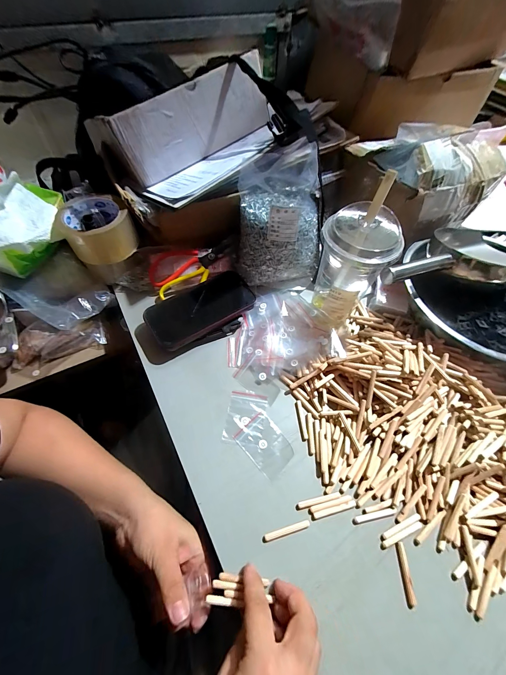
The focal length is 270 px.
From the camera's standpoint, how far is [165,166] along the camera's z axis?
0.412 metres

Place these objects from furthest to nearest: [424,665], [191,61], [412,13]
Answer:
[191,61]
[412,13]
[424,665]

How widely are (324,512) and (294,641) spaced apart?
0.108 meters

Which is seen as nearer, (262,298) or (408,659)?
(408,659)

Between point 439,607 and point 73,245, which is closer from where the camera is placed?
point 439,607

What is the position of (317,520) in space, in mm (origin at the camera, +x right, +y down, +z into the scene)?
(70, 200, 295)

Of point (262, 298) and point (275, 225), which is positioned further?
point (262, 298)

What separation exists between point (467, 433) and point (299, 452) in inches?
7.82

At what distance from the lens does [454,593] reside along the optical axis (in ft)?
0.876

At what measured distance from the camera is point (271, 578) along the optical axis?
0.267 m

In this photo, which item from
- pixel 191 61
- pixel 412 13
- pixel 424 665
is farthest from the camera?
pixel 191 61

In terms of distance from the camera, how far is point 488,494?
0.302 m

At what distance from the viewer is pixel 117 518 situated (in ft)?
0.959

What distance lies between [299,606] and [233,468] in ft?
0.434

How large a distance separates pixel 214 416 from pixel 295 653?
21.7 cm

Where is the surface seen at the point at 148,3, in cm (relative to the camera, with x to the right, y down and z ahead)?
(-13.2, -42.3, 34.2)

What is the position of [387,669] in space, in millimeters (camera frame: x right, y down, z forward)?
(118, 291, 236)

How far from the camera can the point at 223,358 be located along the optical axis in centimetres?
39.2

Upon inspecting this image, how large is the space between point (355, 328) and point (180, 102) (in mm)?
405

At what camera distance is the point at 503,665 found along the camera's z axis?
0.242 meters

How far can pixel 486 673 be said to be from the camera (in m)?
0.238

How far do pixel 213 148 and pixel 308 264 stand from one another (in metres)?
0.241

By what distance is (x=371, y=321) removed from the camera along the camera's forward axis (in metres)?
0.425
